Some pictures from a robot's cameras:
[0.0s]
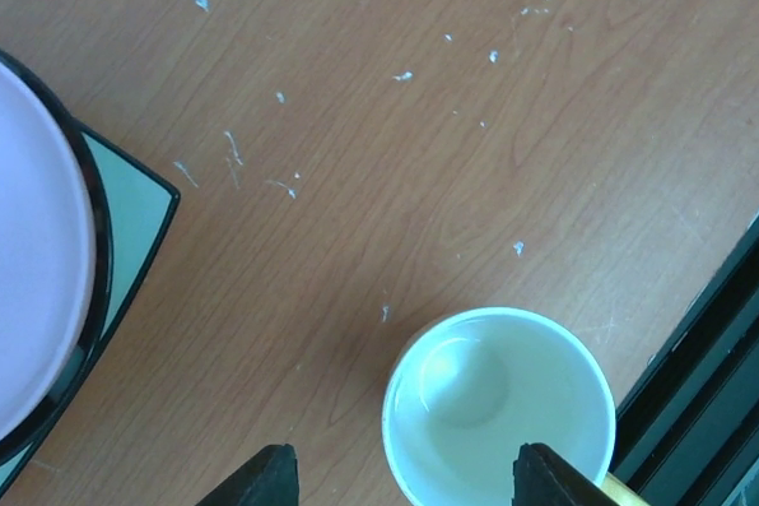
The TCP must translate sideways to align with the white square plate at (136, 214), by 0.133m to the left.
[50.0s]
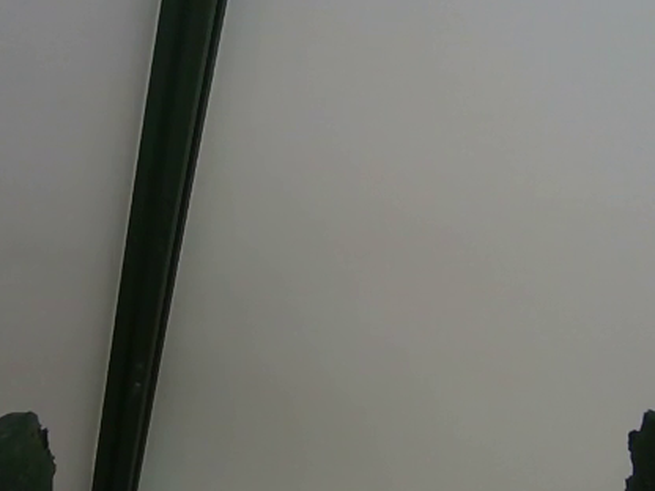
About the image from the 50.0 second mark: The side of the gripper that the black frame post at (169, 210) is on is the left.
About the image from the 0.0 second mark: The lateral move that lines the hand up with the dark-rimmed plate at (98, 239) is 0.133m to the left.
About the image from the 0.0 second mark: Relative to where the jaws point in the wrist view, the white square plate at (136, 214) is 0.004m up.
